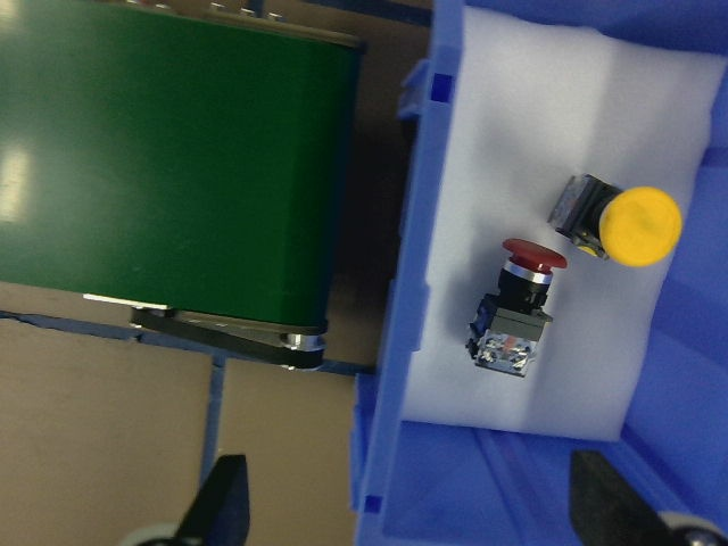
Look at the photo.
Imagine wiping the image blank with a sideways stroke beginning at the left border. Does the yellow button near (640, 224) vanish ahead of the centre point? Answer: No.
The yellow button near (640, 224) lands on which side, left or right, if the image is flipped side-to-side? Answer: Left.
